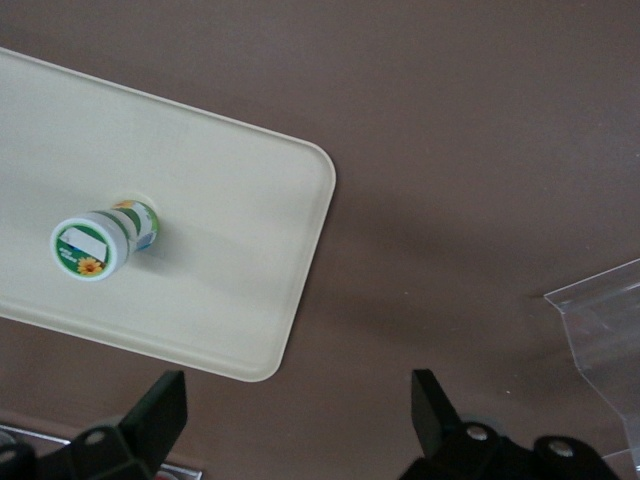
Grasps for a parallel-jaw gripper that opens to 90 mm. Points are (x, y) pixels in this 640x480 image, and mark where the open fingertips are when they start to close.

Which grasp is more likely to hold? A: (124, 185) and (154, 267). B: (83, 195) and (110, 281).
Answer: B

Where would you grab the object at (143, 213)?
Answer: [[79, 200], [128, 276]]

